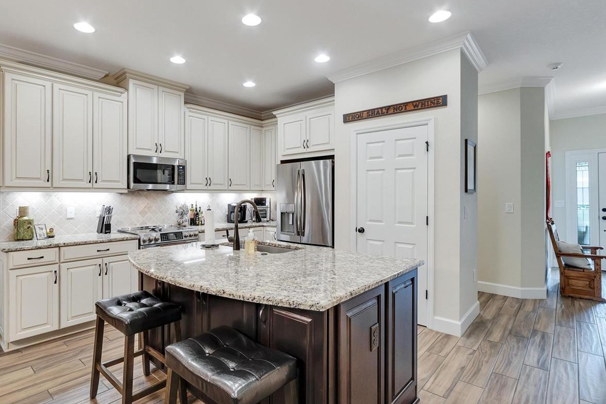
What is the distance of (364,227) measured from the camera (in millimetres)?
3803

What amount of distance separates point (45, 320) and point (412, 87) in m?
4.21

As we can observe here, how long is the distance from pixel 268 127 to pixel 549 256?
5285mm

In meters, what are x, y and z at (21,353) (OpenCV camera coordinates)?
(-2.46, 1.32, 2.59)

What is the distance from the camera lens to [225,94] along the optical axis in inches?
186

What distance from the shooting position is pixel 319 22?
280cm

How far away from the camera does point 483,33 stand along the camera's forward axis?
3.16 m

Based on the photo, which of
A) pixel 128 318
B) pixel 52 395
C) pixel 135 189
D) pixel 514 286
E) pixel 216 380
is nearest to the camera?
pixel 216 380

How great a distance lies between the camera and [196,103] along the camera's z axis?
4821 mm

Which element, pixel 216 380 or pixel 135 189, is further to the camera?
pixel 135 189

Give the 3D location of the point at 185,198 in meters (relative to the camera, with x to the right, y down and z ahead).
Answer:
(-1.74, -0.06, 4.55)

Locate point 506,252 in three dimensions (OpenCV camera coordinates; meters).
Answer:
(2.65, 0.66, 4.73)

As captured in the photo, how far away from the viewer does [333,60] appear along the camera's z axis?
3599 mm

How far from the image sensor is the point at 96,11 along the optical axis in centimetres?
240

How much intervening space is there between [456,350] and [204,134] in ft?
12.5

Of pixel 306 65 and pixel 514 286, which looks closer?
pixel 306 65

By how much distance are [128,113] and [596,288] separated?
6.15 m

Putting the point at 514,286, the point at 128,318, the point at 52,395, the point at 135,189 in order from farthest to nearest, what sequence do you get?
the point at 514,286 → the point at 135,189 → the point at 52,395 → the point at 128,318

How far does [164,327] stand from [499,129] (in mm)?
4790

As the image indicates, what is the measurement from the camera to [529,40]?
3372 millimetres

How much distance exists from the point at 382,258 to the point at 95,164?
10.2 feet

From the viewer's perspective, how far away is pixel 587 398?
2.42 metres

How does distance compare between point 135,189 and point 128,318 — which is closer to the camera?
point 128,318
